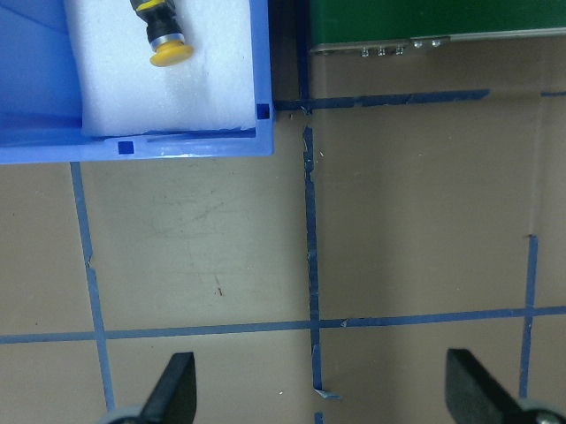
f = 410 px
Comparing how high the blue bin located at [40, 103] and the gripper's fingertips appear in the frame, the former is higher.
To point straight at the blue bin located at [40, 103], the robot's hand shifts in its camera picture up.
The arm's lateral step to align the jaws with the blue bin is 21 centimetres to the left.
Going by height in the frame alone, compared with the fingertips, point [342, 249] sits higher.
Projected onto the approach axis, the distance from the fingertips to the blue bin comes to 18 centimetres.
